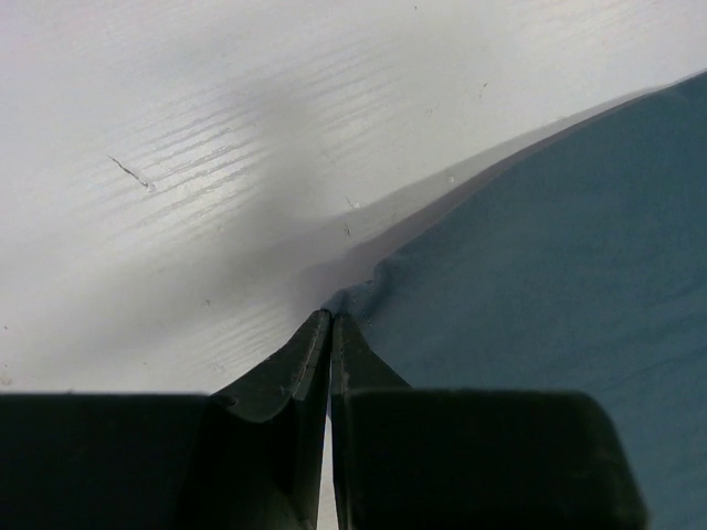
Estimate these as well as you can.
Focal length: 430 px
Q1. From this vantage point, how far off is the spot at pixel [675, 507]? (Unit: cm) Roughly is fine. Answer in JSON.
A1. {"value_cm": 27}

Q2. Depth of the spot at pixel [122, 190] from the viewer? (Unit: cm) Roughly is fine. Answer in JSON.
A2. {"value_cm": 17}

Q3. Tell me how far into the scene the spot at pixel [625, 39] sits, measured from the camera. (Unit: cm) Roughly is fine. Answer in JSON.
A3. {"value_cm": 18}

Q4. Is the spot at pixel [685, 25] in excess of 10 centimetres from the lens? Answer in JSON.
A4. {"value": true}

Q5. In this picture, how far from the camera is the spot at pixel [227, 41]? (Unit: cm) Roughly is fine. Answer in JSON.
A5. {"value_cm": 16}

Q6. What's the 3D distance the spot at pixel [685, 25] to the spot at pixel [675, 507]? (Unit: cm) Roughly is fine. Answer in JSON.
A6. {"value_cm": 27}

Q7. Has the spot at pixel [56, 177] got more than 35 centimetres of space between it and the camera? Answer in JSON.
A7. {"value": false}

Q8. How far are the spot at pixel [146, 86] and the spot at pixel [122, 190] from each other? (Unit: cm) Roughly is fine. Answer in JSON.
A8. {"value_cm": 4}

